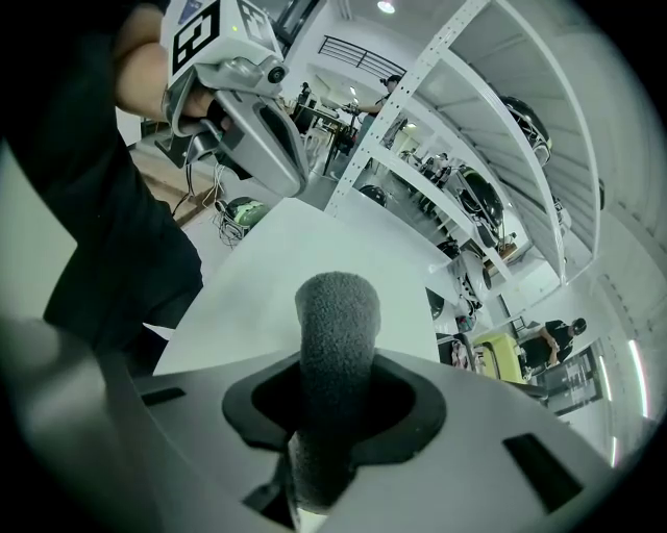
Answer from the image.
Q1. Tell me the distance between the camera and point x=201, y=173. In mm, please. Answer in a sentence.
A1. Its depth is about 1106 mm.

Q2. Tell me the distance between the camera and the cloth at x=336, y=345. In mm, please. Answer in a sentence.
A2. Its depth is about 66 mm.

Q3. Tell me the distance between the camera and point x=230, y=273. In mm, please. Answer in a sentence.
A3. Its depth is about 270 mm.

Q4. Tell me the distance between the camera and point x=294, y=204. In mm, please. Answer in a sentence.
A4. Its depth is about 489 mm.

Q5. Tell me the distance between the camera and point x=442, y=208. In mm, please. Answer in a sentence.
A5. Its depth is about 546 mm.

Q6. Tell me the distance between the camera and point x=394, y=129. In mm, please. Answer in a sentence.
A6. Its depth is about 1280 mm.

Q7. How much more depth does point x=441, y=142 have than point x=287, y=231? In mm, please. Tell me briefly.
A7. 3346 mm more distance.

